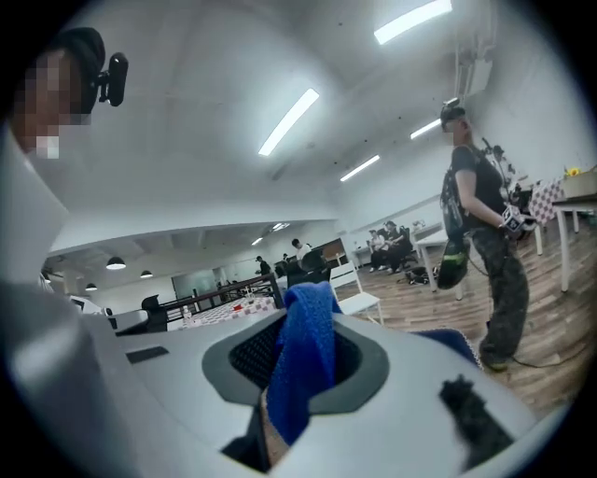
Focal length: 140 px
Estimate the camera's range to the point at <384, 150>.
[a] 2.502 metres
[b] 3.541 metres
b
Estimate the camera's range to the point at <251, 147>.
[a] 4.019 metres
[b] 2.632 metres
b
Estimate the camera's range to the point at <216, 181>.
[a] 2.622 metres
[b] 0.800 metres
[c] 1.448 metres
a
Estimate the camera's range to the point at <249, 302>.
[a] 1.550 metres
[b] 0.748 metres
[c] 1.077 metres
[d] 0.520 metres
a
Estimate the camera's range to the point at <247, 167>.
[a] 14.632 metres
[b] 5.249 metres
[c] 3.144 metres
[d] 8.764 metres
c
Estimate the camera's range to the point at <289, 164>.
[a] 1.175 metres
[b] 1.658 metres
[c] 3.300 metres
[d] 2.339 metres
c
